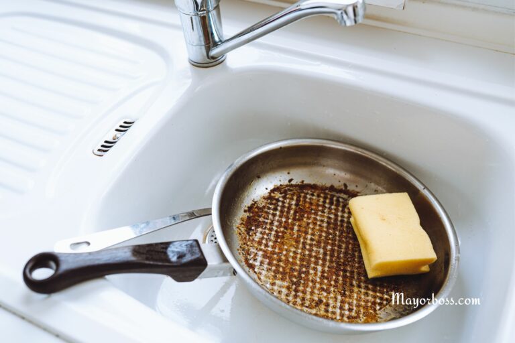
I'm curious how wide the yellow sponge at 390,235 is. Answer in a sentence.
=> I'd say 6.6 centimetres.
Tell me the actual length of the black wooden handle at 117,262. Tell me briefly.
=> About 14.5 centimetres.
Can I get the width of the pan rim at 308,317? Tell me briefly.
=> Approximately 23.5 centimetres.
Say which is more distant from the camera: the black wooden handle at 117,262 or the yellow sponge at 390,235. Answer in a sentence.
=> The farther one is the yellow sponge.
